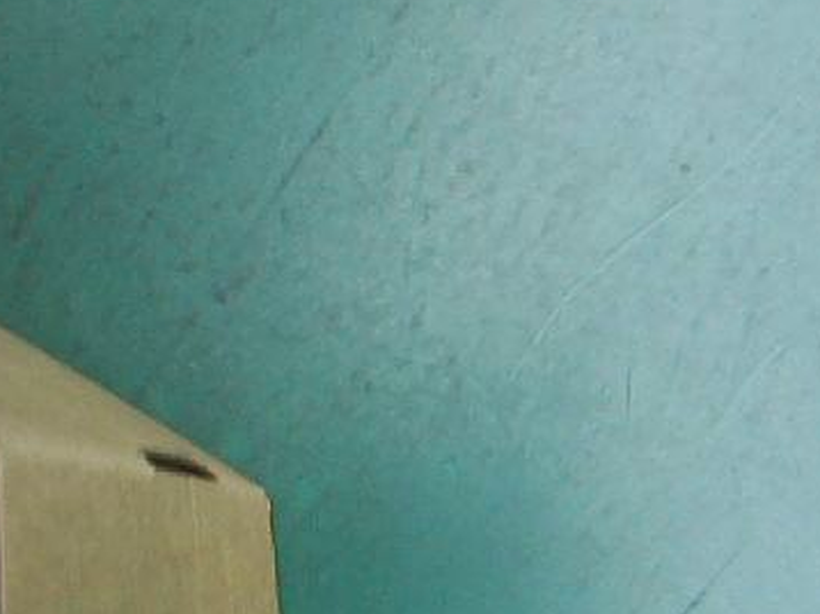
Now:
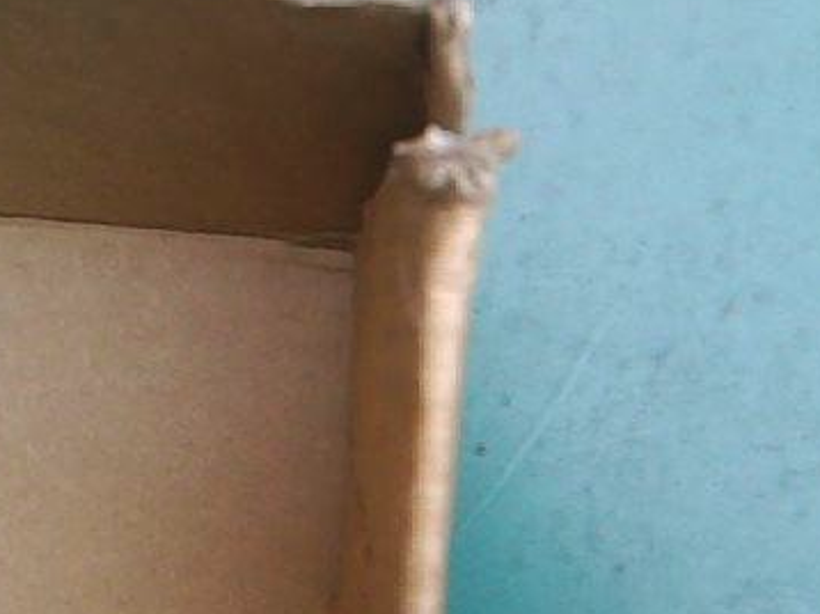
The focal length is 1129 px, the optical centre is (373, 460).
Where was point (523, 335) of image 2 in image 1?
[731, 134]
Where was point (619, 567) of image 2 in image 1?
[758, 299]
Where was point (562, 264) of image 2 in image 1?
[767, 94]
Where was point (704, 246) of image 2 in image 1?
out of view
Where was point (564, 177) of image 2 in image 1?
[781, 39]
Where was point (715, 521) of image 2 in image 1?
out of view
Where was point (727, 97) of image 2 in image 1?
out of view
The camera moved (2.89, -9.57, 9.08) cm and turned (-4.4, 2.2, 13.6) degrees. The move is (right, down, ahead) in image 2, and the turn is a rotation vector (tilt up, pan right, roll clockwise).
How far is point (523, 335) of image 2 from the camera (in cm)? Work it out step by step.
Same point in image 1: (731, 134)
Lens distortion: small
Corrected for the turn = (731, 134) rotated by (4.4, -2.2, -13.6) degrees = (595, -30)
Shift in y = -30 − 335 = -365 px
Pixels from centre = -30 − 460 = -490 px
Depth = (focal length × move down − pixels from centre × move ahead) ÷ shift = (1129 × (-9.57) − (-490) × 9.08) ÷ (-365) = (-10804.53 − (-4449.2)) ÷ (-365) = -6355.33 ÷ (-365) = 17.4 cm
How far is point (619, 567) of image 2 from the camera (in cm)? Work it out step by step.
Same point in image 1: (758, 299)
Lens distortion: small
Corrected for the turn = (758, 299) rotated by (4.4, -2.2, -13.6) degrees = (658, 131)
Shift in y = 131 − 567 = -436 px
Pixels from centre = 131 − 460 = -329 px
Depth = (focal length × move down − pixels from centre × move ahead) ÷ shift = (1129 × (-9.57) − (-329) × 9.08) ÷ (-436) = (-10804.53 − (-2987.32)) ÷ (-436) = -7817.21 ÷ (-436) = 17.9 cm
